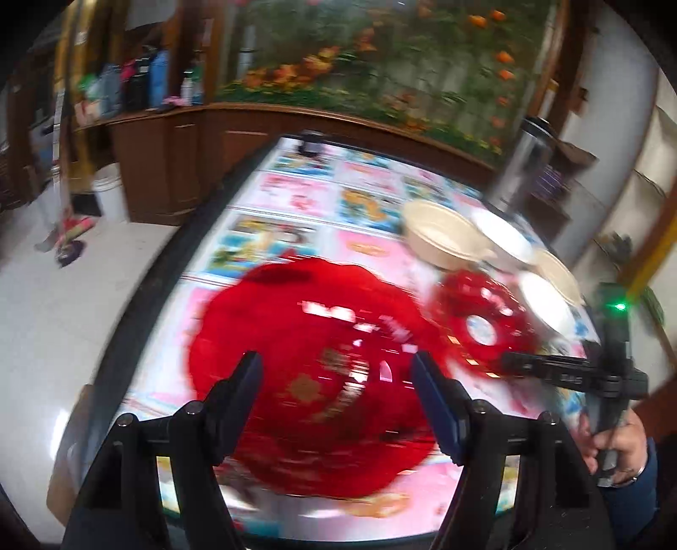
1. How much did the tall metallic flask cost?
Can't tell from the photo.
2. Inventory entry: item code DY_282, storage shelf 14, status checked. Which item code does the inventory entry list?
The entry lists item code DY_282.
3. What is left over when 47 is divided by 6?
A remainder of 5
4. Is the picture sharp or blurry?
It's rather blurry, as if the camera was moving.
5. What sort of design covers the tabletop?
A patchwork of colourful picture squares
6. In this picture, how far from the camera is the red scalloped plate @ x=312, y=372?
0.207m
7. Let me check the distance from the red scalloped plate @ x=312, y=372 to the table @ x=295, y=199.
0.299m
